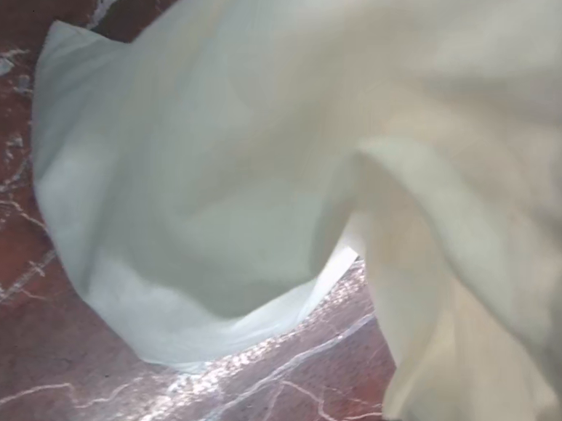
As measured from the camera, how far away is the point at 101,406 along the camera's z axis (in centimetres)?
32.9

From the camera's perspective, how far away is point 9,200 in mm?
304

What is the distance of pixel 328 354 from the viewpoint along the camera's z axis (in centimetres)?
36.0

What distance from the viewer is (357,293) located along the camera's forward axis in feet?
1.179

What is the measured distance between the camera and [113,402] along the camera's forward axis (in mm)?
330

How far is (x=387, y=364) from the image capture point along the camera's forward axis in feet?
1.219

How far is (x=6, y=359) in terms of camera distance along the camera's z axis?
0.315 metres

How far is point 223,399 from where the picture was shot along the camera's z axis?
34.5 cm
